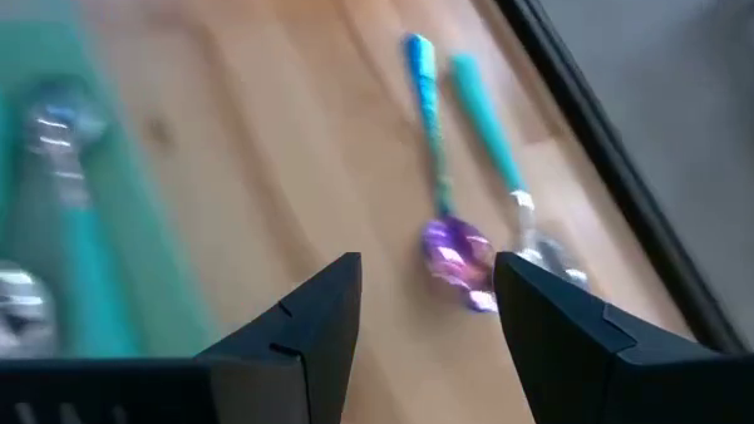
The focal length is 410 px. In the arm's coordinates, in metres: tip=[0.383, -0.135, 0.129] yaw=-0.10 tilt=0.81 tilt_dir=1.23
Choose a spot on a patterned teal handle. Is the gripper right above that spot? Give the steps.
Patterned teal handle: at (419, 49)
Where the gripper would land: (360, 333)
Gap right in the image ≈ 0.032 m
Gap up in the image ≈ 0.200 m
Image right, in the arm's axes = (cos(yaw), sin(yaw)) = (cos(-0.10), sin(-0.10)) = (0.995, -0.100)
Image up, in the arm's axes = (-sin(yaw), cos(yaw)) = (0.100, 0.995)
Move = gap right × image right + gap up × image up = 0.032 × (0.995, -0.100) + 0.200 × (0.100, 0.995) = (0.052, 0.196) m
Goal = tip + move = (0.383, -0.135) + (0.052, 0.196) = (0.435, 0.061) m
Length of the move = √(0.052² + 0.196²) = 0.203 m
Lined up (within 0.02 m)? 0.203 ≥ 0.02, so no
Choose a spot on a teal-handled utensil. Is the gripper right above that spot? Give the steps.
Teal-handled utensil: at (542, 251)
Where the gripper would land: (360, 333)
Gap right in the image ≈ 0.116 m
Gap up in the image ≈ 0.054 m
Image right, in the arm's axes = (cos(yaw), sin(yaw)) = (cos(-0.10), sin(-0.10)) = (0.995, -0.100)
Image up, in the arm's axes = (-sin(yaw), cos(yaw)) = (0.100, 0.995)
Move = gap right × image right + gap up × image up = 0.116 × (0.995, -0.100) + 0.054 × (0.100, 0.995) = (0.121, 0.042) m
Goal = tip + move = (0.383, -0.135) + (0.121, 0.042) = (0.504, -0.093) m
Length of the move = √(0.121² + 0.042²) = 0.128 m
Lined up (within 0.02 m)? 0.128 ≥ 0.02, so no
